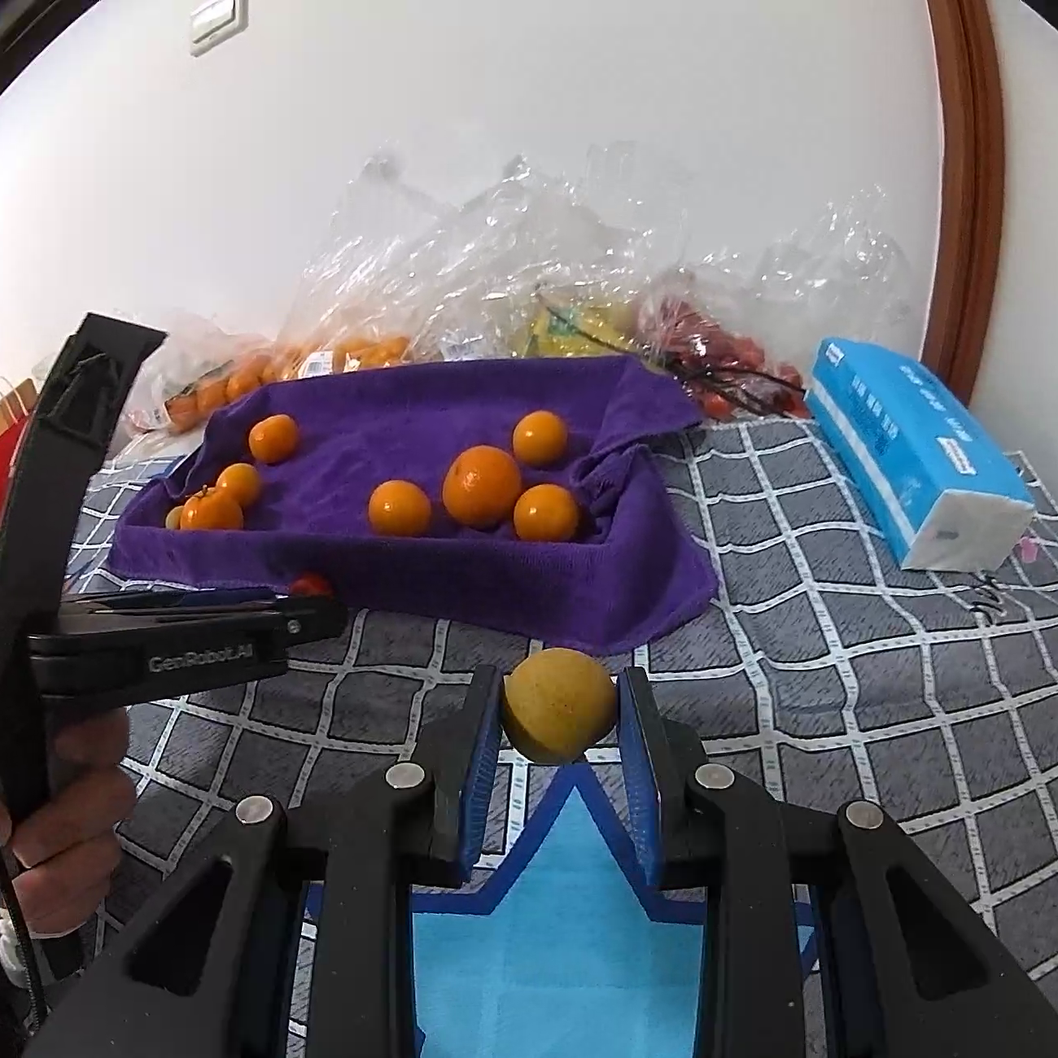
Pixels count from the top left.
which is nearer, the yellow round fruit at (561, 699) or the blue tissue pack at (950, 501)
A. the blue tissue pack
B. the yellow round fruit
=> B.
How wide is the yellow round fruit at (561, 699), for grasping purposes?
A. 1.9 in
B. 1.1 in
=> B.
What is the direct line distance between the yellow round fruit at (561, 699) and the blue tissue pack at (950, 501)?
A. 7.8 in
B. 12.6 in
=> A.
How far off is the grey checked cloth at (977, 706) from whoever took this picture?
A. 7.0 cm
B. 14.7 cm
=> B.
